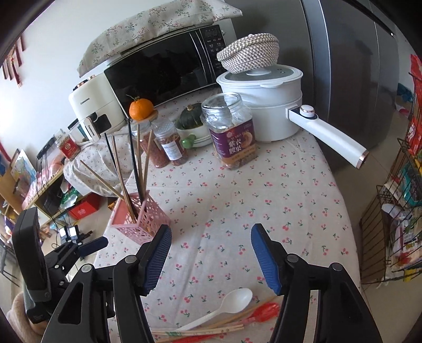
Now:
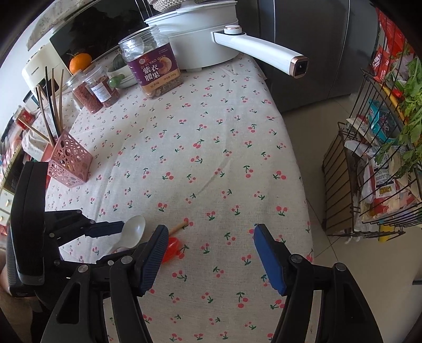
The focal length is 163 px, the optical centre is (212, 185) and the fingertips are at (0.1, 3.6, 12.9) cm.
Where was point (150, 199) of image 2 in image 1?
[249, 273]
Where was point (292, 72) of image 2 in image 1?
[358, 166]
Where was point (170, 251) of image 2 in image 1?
[269, 312]
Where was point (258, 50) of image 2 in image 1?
[333, 141]
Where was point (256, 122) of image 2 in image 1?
[327, 206]
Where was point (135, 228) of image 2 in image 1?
[240, 297]
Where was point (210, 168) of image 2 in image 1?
[298, 249]
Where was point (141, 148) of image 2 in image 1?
[232, 225]
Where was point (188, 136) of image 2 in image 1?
[276, 218]
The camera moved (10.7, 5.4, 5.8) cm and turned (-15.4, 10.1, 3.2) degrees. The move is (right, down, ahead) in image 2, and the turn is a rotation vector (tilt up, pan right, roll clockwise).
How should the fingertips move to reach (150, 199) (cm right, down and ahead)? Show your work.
Match in image 1: (249, 273)
Lens distortion: too large to triangulate
Depth by eye ≈ 21.3 cm
Right of the camera ≈ -8.5 cm
Down from the camera ≈ 1.9 cm
Offset = (right, down, depth) - fingertips = (-8.5, 1.9, 21.3) - (0.1, 3.6, 12.9) = (-8.6, -1.7, 8.4) cm
Is that point where the fingertips would close? no
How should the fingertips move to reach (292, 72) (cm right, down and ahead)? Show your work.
Match in image 1: (358, 166)
Lens distortion: too large to triangulate
Depth by eye ≈ 16.7 cm
Right of the camera ≈ 11.3 cm
Down from the camera ≈ -16.0 cm
Offset = (right, down, depth) - fingertips = (11.3, -16.0, 16.7) - (0.1, 3.6, 12.9) = (11.2, -19.6, 3.8) cm
Is that point where the fingertips would close? no
